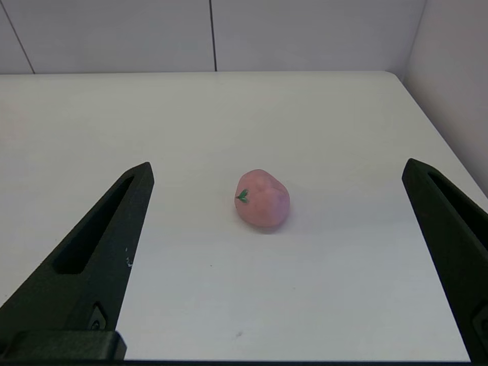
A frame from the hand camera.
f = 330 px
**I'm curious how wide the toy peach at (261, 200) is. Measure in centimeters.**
6 centimeters

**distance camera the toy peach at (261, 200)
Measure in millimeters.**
309 millimeters

